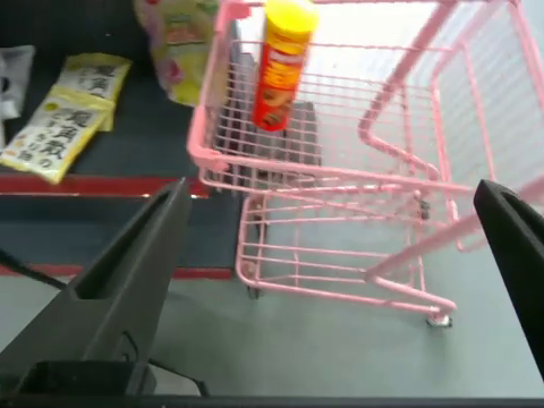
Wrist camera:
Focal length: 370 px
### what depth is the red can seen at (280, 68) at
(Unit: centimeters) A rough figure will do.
around 52 centimeters

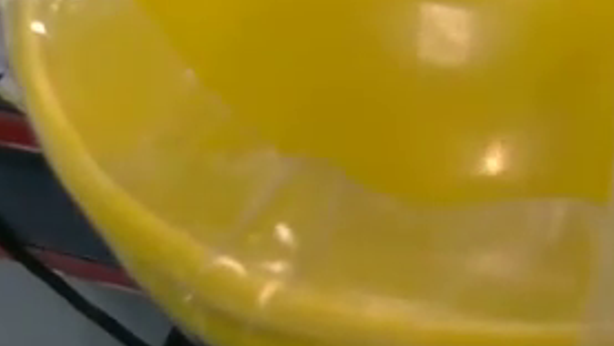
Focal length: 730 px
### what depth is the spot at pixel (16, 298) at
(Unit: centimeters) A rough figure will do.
around 131 centimeters

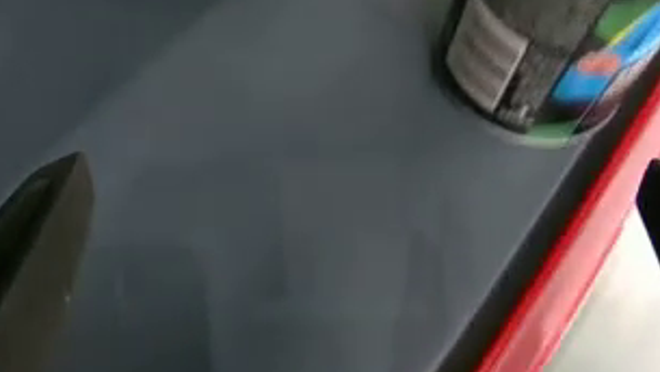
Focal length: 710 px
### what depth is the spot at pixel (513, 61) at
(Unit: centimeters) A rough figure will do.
around 21 centimeters

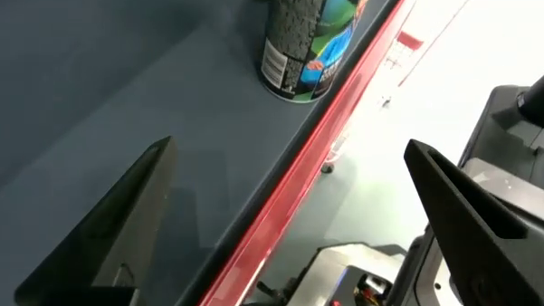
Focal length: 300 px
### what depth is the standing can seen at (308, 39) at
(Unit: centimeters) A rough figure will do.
around 20 centimeters

